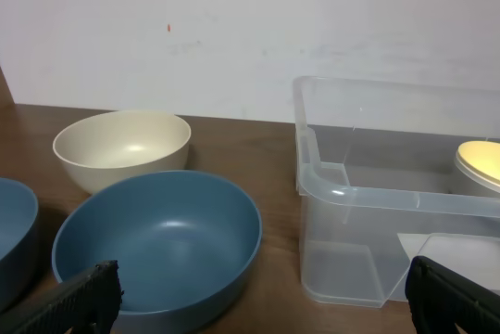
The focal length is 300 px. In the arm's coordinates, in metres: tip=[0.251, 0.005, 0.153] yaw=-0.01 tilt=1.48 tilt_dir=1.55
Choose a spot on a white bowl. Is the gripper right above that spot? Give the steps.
White bowl: at (118, 145)
Going straight down, the gripper lands: below the picture
Gap right in the picture ≈ -0.198 m
Gap up in the picture ≈ 0.343 m
Picture right, in the arm's axes = (cos(yaw), sin(yaw)) = (cos(-0.01), sin(-0.01)) = (1.000, -0.010)
Picture up, in the arm's axes = (-sin(yaw), cos(yaw)) = (0.010, 1.000)
Move = gap right · picture right + gap up · picture up = -0.198 · (1.000, -0.010) + 0.343 · (0.010, 1.000) = (-0.195, 0.345) m
Goal = tip + move = (0.251, 0.005) + (-0.195, 0.345) = (0.056, 0.350) m
Length of the move = √((-0.195)² + 0.345²) = 0.396 m
Lined up (within 0.02 m)? 0.396 ≥ 0.02, so no
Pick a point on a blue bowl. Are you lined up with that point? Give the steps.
Blue bowl: at (172, 222)
Going straight down, the gripper lands: below the picture
Gap right in the picture ≈ -0.082 m
Gap up in the picture ≈ 0.192 m
Picture right, in the arm's axes = (cos(yaw), sin(yaw)) = (cos(-0.01), sin(-0.01)) = (1.000, -0.010)
Picture up, in the arm's axes = (-sin(yaw), cos(yaw)) = (0.010, 1.000)
Move = gap right · picture right + gap up · picture up = -0.082 · (1.000, -0.010) + 0.192 · (0.010, 1.000) = (-0.080, 0.193) m
Goal = tip + move = (0.251, 0.005) + (-0.080, 0.193) = (0.171, 0.198) m
Length of the move = √((-0.080)² + 0.193²) = 0.209 m
Lined up (within 0.02 m)? 0.209 ≥ 0.02, so no
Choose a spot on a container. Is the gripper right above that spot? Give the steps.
Container: at (383, 131)
Going straight down, the gripper lands: below the picture
Gap right in the picture ≈ 0.185 m
Gap up in the picture ≈ 0.320 m
Picture right, in the arm's axes = (cos(yaw), sin(yaw)) = (cos(-0.01), sin(-0.01)) = (1.000, -0.010)
Picture up, in the arm's axes = (-sin(yaw), cos(yaw)) = (0.010, 1.000)
Move = gap right · picture right + gap up · picture up = 0.185 · (1.000, -0.010) + 0.320 · (0.010, 1.000) = (0.188, 0.318) m
Goal = tip + move = (0.251, 0.005) + (0.188, 0.318) = (0.439, 0.323) m
Length of the move = √(0.188² + 0.318²) = 0.369 m
Lined up (within 0.02 m)? 0.369 ≥ 0.02, so no
